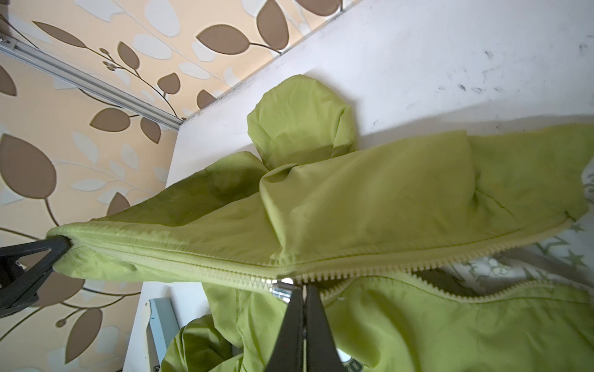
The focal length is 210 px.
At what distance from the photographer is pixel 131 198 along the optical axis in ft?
2.161

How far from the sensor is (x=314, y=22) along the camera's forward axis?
42.7 cm

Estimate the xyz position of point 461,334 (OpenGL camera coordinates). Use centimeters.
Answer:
(11.8, -10.9, -15.7)

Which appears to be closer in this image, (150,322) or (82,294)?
(150,322)

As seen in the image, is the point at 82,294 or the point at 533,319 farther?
the point at 82,294

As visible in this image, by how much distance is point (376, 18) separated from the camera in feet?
1.066

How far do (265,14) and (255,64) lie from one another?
126 millimetres

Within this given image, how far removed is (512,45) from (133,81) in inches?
32.78

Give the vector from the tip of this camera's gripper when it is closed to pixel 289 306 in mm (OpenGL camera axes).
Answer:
(-5, 6, 15)

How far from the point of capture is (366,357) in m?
0.176

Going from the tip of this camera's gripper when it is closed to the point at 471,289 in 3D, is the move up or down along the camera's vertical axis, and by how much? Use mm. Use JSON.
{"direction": "down", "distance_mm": 31}

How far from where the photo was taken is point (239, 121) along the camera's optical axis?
0.498m

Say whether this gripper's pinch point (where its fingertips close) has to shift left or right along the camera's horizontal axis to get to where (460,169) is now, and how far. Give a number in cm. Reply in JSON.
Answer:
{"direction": "right", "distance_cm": 12.2}

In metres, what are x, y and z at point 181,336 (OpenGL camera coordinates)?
(-0.196, -0.232, -0.331)

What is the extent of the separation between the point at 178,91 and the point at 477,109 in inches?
28.84

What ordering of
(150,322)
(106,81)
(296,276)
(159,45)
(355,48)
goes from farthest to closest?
1. (106,81)
2. (159,45)
3. (150,322)
4. (355,48)
5. (296,276)

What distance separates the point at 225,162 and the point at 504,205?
14.20 inches

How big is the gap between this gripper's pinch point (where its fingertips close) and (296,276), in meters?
0.010

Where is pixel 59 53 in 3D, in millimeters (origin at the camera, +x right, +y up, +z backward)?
(-627, 305, -532)

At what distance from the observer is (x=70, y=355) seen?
1.711ft

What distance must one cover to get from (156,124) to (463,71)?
88.1 cm

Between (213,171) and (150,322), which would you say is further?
(150,322)

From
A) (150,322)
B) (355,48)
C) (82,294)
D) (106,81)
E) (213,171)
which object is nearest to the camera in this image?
(355,48)

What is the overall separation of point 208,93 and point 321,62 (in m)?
0.422

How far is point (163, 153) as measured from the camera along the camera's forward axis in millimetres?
753

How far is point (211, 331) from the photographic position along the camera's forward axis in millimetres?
330

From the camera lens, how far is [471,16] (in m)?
0.240
